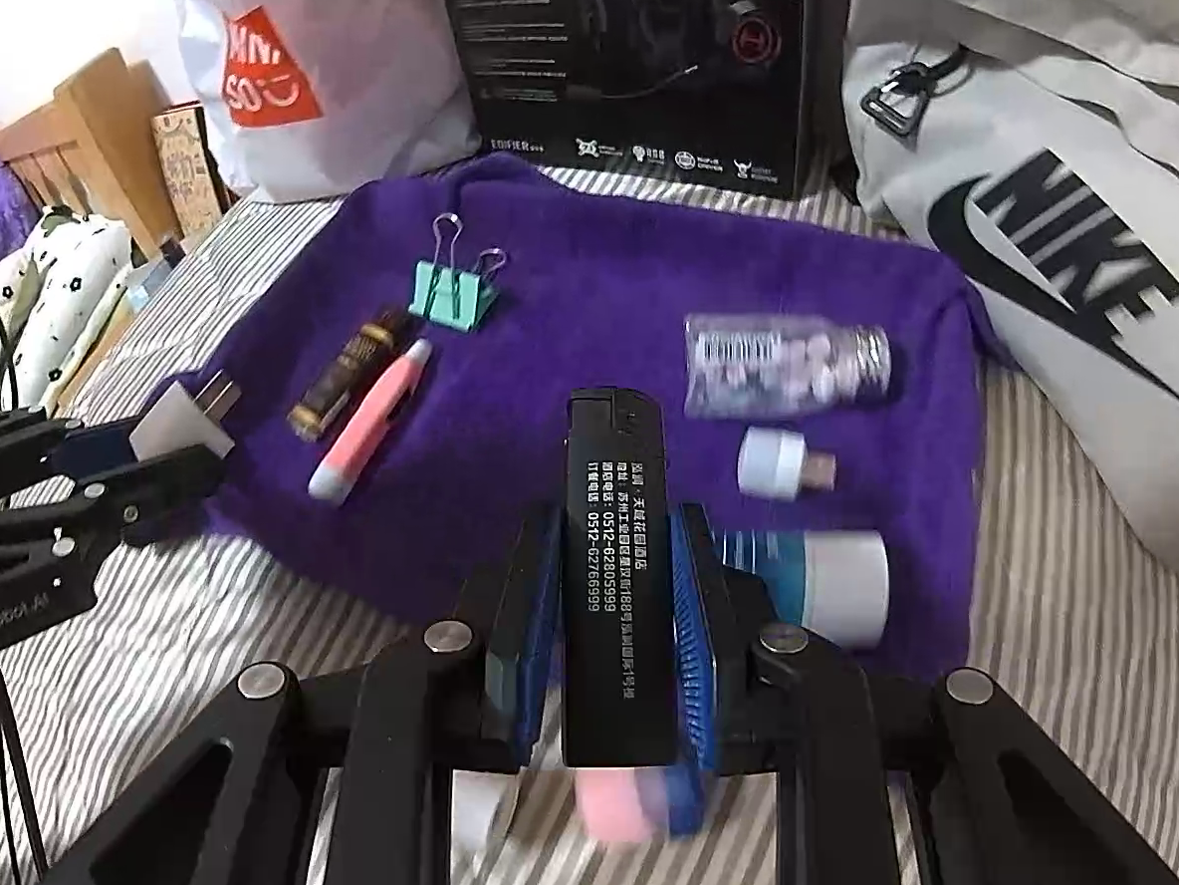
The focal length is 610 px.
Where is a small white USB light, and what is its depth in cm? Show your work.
Location: (778, 464)
Edge pixels: (783, 501), (791, 432)
Apparent span = sqrt((791 - 783)^2 + (501 - 432)^2) = 69 px
True span ≈ 2.4 cm
Distance = focal length * true span / apparent span = 610 * 2.4 / 69 = 21.2 cm
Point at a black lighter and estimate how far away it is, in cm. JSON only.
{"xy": [610, 564], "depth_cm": 11.0}
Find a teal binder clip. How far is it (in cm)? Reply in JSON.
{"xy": [454, 290], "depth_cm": 28.6}
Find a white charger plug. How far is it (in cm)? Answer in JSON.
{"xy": [180, 420], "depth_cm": 17.7}
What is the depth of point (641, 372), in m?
0.262
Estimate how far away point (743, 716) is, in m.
0.069
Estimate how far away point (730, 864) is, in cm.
14.2
